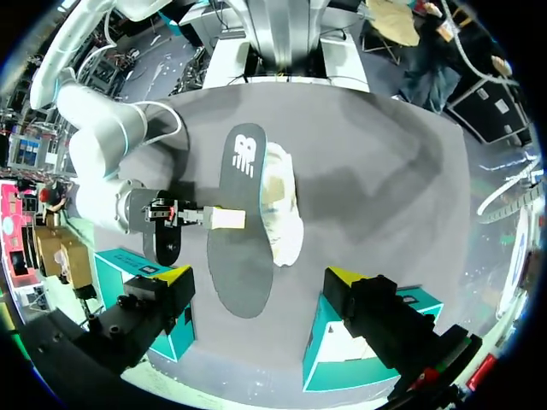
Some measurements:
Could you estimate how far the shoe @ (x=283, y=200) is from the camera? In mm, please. Roughly 303 millimeters.
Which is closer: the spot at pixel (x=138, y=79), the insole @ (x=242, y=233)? The insole @ (x=242, y=233).
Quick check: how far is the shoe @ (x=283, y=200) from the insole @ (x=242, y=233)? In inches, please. Roughly 4.3 inches.
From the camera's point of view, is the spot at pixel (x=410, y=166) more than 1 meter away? Nope.
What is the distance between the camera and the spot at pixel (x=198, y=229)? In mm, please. Roughly 495 millimeters.
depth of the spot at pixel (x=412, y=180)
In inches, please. Roughly 16.2 inches.
